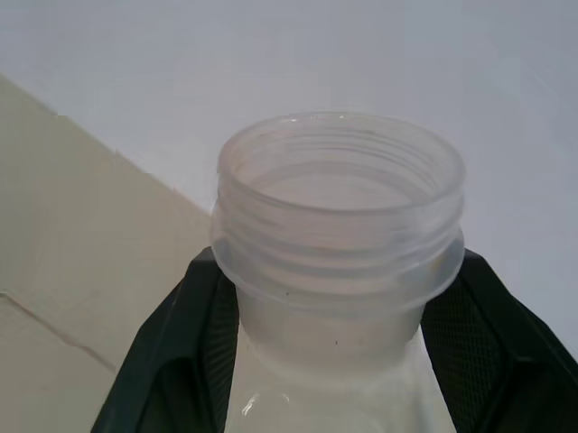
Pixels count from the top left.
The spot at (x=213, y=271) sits 68 mm from the camera.
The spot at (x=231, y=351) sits 73 mm from the camera.
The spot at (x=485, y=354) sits 62 mm from the camera.
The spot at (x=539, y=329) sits 61 mm from the camera.
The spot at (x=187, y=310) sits 62 mm from the camera.
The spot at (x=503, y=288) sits 67 mm from the camera.
